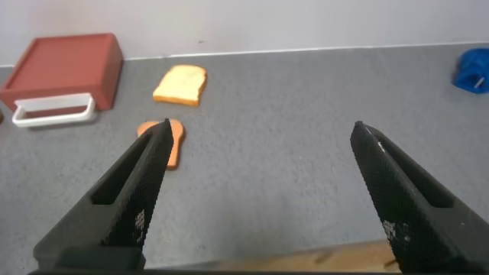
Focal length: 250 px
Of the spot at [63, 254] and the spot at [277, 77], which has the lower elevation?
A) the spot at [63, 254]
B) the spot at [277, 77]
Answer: B
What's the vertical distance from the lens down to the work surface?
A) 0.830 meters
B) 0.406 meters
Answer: B
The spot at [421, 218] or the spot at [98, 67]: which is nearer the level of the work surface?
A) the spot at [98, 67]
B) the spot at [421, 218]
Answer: A
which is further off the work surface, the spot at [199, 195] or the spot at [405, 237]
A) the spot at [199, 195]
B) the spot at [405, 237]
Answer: B
